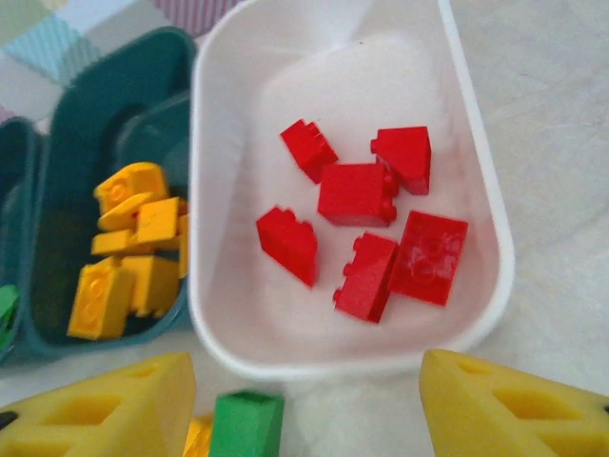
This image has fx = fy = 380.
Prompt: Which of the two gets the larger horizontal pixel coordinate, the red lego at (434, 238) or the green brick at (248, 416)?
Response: The red lego

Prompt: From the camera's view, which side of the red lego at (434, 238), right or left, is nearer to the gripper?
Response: Left

